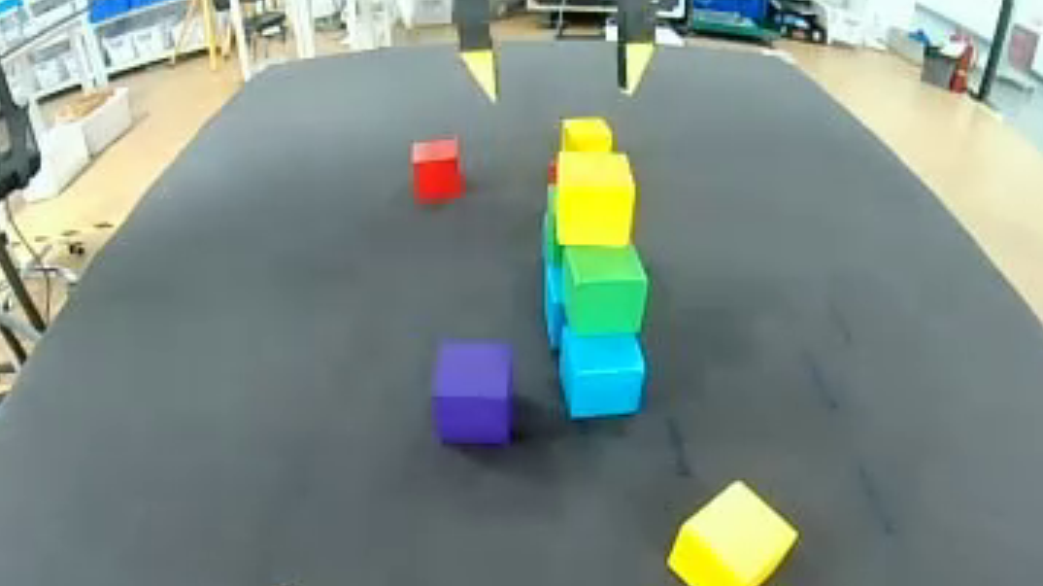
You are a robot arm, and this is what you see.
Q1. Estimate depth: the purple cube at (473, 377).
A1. About 24.2 cm

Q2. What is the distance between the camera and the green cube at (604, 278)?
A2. About 24.1 cm

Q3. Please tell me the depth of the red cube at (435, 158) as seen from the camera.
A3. About 37.7 cm

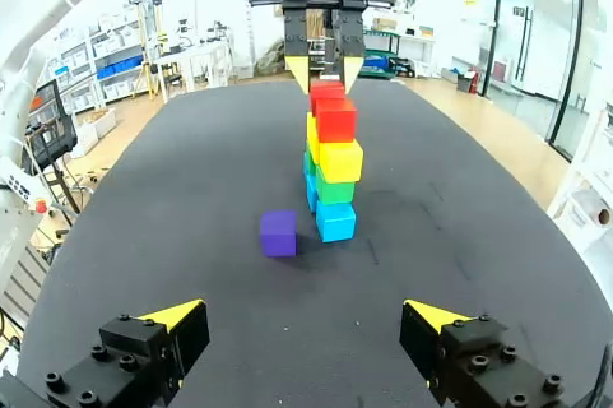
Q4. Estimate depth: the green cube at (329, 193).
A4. About 23.9 cm

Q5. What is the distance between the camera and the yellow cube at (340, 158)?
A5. About 21.6 cm

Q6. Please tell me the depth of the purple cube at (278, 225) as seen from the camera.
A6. About 23.2 cm

